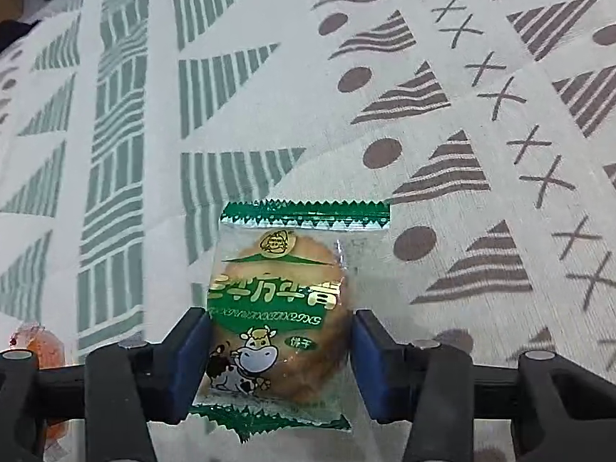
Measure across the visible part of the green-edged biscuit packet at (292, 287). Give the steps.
Real span ≈ 6.1 cm
Opposite edges: (269, 430), (307, 202)
Span in pixels = √((307 − 269)² + (430 − 202)²) = 231 px
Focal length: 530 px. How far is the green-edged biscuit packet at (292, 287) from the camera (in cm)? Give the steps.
Depth = focal length × real span ÷ span in pixels = 530 × 6.1 ÷ 231 = 14.0 cm
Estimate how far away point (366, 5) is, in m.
0.282
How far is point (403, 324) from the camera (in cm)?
19.1
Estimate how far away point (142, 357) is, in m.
0.096
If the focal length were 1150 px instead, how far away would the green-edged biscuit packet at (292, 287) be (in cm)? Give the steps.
Depth = focal length × real span ÷ span in pixels = 1150 × 6.1 ÷ 231 = 30.4 cm
